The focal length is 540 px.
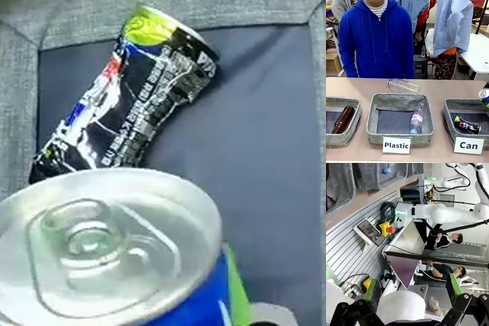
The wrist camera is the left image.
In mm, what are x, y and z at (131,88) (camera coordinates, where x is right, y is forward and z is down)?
(-15, 256, -36)

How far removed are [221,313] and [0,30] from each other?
0.872ft

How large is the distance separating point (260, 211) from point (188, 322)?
0.187 m

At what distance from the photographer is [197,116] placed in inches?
11.39

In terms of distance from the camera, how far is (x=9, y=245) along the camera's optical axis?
0.112 m

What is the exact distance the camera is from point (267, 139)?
27.9 cm

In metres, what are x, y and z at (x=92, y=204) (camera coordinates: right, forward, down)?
(-0.015, 0.115, 0.009)

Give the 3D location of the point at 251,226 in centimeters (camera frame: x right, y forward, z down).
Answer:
(4.6, 27.8, 3.3)

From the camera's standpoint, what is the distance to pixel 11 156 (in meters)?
0.312

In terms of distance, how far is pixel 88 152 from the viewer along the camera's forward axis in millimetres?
258

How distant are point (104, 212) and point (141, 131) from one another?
151 mm

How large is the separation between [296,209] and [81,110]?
12.0cm

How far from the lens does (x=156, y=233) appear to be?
10.7cm

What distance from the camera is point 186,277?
0.321ft

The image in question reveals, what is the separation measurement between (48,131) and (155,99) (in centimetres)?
8.3

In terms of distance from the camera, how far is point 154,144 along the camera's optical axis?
29.4cm

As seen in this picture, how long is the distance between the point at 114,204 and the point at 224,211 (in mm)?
173

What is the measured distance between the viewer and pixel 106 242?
0.107m
